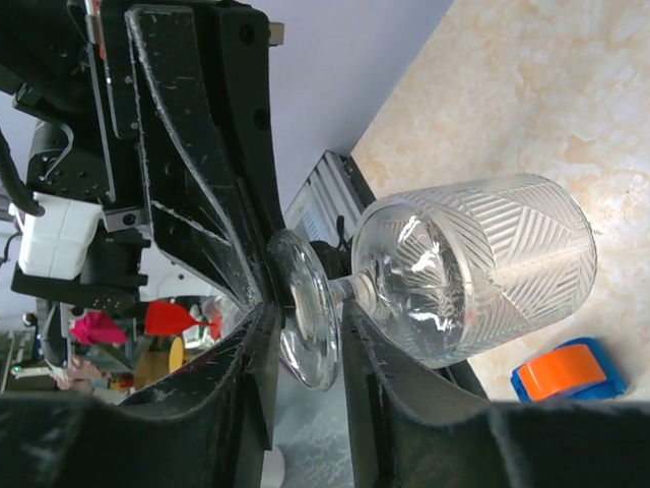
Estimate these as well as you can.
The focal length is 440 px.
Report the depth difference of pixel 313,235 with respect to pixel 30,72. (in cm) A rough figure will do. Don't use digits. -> sixty-two centimetres
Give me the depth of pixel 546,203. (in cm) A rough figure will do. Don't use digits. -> seventeen centimetres
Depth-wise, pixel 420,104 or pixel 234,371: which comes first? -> pixel 234,371
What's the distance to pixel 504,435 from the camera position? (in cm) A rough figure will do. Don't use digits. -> three centimetres
